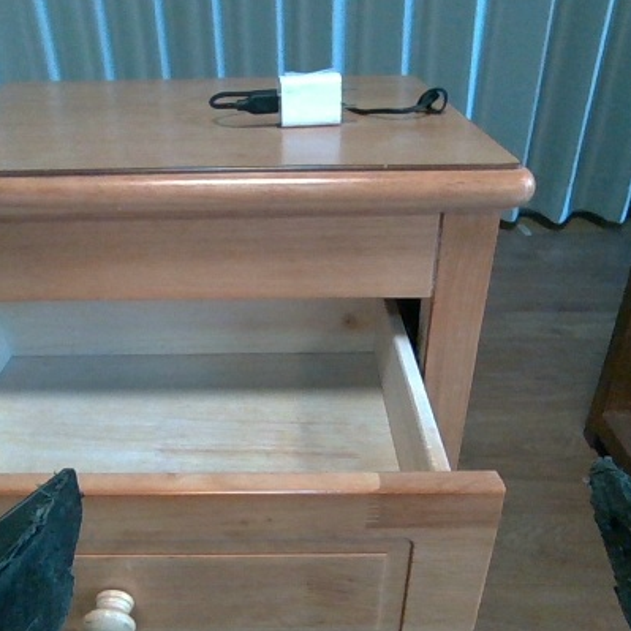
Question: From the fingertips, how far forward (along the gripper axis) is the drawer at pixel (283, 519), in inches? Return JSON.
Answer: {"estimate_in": 5.0}

